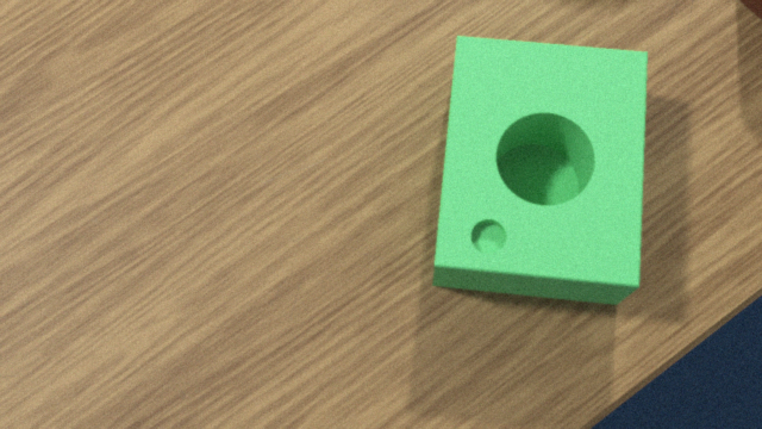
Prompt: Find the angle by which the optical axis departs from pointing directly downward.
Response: 16°.

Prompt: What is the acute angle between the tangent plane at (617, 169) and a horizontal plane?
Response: 0°.

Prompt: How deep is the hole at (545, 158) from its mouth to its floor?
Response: 0.027 metres.

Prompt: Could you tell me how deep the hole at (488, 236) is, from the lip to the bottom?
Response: 0.004 metres.

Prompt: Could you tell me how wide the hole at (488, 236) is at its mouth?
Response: 0.010 metres.

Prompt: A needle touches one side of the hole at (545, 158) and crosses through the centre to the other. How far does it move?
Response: 0.029 metres.

